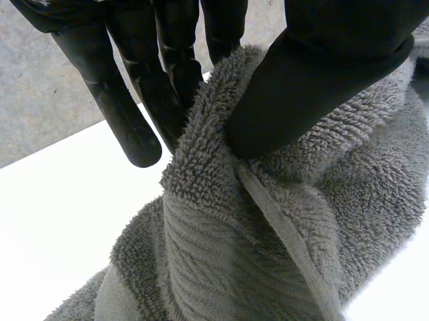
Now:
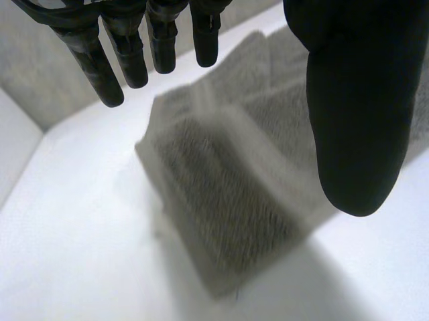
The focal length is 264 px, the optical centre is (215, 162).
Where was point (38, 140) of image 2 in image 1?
out of view
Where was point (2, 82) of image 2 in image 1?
out of view
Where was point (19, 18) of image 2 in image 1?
out of view
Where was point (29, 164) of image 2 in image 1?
out of view
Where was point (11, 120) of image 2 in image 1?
out of view
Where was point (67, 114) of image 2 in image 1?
out of view
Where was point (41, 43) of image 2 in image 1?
out of view
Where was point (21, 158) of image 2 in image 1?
out of view
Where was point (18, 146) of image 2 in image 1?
out of view
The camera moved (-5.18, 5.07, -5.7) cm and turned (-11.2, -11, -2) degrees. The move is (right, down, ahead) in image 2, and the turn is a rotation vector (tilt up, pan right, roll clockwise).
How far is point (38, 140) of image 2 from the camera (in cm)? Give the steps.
Match in image 1: out of view, so can't triangulate
Depth ≈ 62.5 cm
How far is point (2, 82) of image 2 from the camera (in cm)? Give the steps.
Match in image 1: out of view, so can't triangulate
Depth ≈ 60.9 cm
